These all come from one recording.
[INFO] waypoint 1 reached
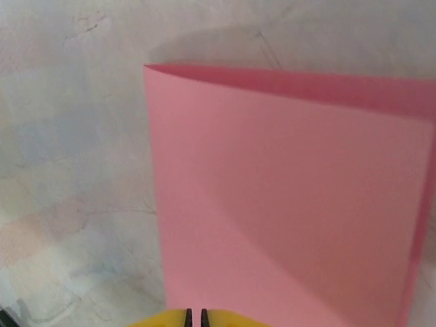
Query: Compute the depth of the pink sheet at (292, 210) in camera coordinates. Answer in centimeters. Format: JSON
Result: {"answer_cm": 11.7}
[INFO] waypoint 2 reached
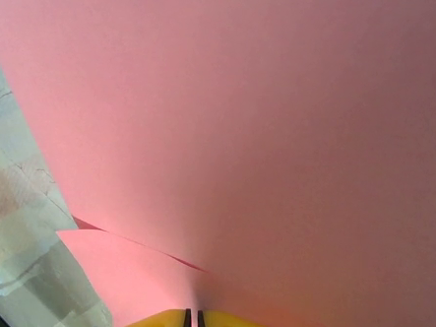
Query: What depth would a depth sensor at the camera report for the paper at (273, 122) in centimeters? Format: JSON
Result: {"answer_cm": 5.5}
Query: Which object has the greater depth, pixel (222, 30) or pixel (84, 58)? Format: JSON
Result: {"answer": "pixel (84, 58)"}
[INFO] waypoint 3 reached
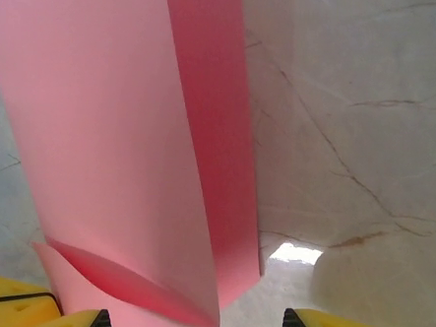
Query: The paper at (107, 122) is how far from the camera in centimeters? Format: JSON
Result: {"answer_cm": 10.5}
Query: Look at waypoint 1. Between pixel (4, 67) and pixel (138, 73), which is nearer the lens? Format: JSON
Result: {"answer": "pixel (138, 73)"}
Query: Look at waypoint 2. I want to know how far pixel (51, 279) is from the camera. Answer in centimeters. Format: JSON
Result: {"answer_cm": 17.2}
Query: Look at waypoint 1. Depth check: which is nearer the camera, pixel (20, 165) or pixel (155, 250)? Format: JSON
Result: {"answer": "pixel (155, 250)"}
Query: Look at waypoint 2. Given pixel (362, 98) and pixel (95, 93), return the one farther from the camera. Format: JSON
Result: {"answer": "pixel (95, 93)"}
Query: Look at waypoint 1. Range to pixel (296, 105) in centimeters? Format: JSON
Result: {"answer_cm": 10.4}
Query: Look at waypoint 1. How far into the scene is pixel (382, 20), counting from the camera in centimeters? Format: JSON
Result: {"answer_cm": 8.6}
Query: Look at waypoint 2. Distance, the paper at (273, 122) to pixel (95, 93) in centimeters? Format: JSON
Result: {"answer_cm": 4.2}
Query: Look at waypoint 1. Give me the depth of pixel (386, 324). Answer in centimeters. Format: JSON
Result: {"answer_cm": 10.9}
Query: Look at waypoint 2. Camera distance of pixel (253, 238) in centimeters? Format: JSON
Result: {"answer_cm": 6.9}
